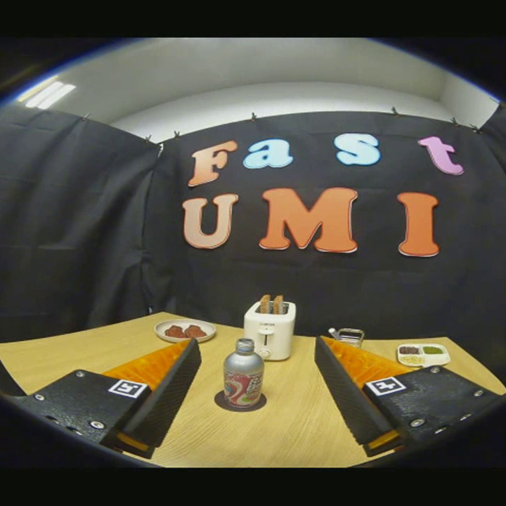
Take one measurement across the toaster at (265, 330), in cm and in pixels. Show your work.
True size ≈ 13.1 cm
Edge pixels: (243, 330), (294, 330)
Apparent size = 294 - 243 = 51 px
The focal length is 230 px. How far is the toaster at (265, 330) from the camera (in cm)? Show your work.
Depth = focal length · true size / apparent size = 230 · 13.1 / 51 = 59.1 cm
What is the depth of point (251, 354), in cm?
35.3
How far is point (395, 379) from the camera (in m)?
0.069
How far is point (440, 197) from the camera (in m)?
0.629
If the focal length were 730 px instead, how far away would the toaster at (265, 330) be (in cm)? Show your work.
Depth = focal length · true size / apparent size = 730 · 13.1 / 51 = 187.5 cm
